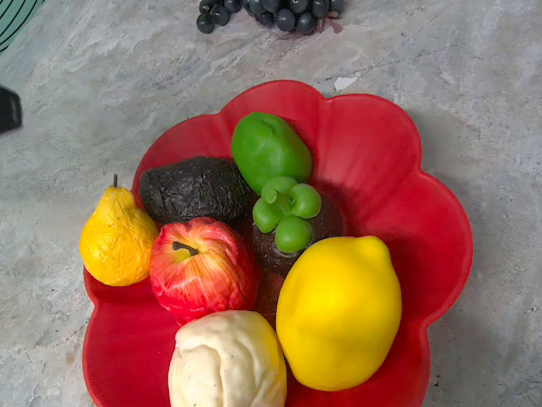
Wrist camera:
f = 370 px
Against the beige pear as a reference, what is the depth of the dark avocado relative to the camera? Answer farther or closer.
farther
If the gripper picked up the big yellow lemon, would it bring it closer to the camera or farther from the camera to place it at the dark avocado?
farther
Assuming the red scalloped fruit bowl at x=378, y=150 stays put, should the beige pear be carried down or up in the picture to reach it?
up
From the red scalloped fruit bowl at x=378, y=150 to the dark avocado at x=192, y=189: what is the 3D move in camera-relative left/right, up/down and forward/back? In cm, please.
left 12.7 cm, down 2.4 cm, forward 0.7 cm
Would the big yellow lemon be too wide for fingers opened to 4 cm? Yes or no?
yes
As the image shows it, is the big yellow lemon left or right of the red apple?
right
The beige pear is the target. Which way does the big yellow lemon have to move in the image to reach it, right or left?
left
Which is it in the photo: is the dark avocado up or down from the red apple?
up
